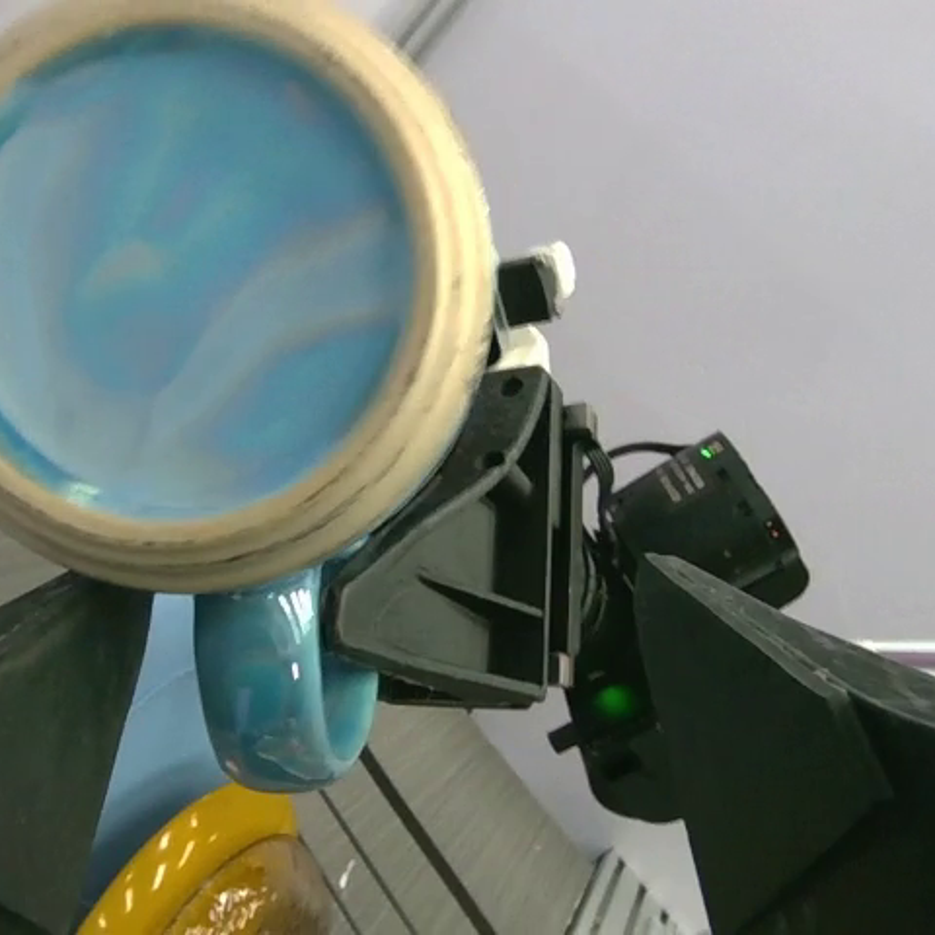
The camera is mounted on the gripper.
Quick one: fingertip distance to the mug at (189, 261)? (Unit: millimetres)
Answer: 65 millimetres.
